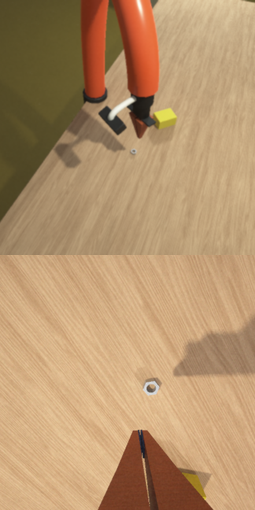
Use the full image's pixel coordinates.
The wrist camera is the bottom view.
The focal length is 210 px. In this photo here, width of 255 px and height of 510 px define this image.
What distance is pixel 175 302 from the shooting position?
20.9 cm

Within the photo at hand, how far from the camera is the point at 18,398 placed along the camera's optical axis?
0.245m

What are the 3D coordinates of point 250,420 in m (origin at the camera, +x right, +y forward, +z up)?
(0.153, 0.261, -0.047)

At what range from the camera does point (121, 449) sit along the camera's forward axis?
27.6 centimetres

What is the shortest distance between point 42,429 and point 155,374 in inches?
6.10

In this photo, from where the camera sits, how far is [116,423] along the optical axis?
26.0 cm

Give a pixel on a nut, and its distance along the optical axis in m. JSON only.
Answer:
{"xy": [150, 391], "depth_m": 0.239}

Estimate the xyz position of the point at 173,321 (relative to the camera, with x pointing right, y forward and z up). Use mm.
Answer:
(47, 216, 61)

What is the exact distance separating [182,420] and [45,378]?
0.559 feet

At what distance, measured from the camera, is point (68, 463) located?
0.283 meters

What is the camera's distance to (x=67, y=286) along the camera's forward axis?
0.203 m

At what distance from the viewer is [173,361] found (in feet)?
0.760

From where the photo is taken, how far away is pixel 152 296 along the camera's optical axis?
0.207 meters
